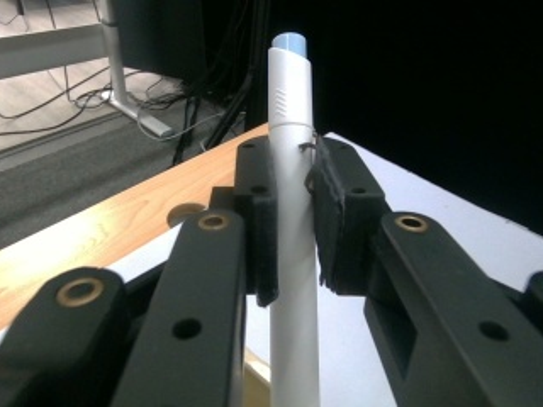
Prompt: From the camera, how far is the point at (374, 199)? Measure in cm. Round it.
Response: Roughly 8 cm from the viewpoint.

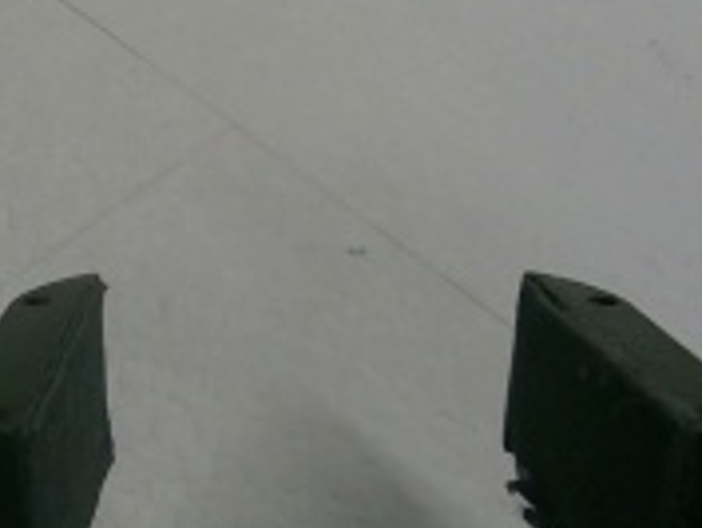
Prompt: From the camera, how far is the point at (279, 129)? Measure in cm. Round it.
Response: Roughly 17 cm from the viewpoint.

